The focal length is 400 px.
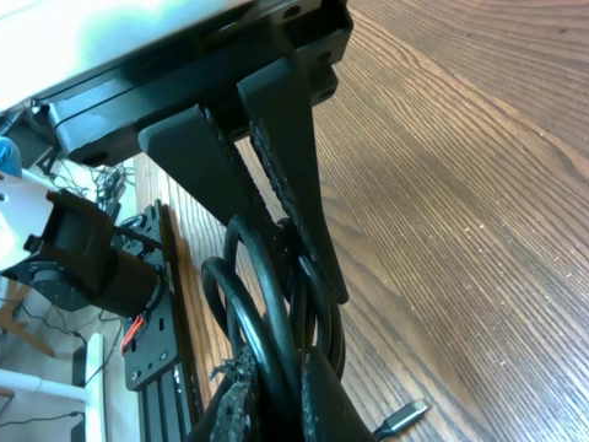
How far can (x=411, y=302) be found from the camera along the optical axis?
0.984 ft

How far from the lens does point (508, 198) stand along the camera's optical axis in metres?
0.30

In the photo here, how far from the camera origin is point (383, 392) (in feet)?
0.92

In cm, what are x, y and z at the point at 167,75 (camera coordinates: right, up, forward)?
(-3.5, 4.0, 10.8)

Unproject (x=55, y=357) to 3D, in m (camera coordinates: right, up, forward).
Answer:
(-1.182, -0.678, 1.956)

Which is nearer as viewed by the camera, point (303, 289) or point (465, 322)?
point (303, 289)

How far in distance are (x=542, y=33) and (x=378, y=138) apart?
169 mm

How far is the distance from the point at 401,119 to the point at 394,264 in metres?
0.16

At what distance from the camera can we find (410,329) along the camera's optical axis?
291mm

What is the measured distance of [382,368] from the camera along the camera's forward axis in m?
0.29

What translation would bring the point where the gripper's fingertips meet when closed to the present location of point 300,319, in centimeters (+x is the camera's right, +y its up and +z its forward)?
(0.2, 0.4, 2.7)

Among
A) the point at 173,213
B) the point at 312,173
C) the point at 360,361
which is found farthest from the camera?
the point at 173,213

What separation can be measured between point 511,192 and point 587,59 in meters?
0.13

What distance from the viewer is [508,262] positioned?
276mm

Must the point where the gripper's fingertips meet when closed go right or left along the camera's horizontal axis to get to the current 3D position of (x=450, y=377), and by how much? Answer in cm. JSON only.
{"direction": "right", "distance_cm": 10.3}

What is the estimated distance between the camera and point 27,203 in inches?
12.24

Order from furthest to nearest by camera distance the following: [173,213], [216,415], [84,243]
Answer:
1. [173,213]
2. [84,243]
3. [216,415]

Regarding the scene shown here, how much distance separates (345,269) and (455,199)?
0.353 feet

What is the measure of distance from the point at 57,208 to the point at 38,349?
216.6cm

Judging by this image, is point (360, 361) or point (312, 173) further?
point (360, 361)

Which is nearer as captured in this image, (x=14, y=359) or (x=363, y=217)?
(x=363, y=217)

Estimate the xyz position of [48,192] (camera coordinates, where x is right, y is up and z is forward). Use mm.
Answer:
(-207, 24, 333)

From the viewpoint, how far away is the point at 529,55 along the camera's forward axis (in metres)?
0.35

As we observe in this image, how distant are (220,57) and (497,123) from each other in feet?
0.98

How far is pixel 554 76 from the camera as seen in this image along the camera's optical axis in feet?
1.07

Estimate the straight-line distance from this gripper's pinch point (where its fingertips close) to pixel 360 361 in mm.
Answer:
222

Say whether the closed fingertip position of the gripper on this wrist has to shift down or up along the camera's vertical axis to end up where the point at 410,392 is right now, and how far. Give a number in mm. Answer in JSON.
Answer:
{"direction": "down", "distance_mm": 82}
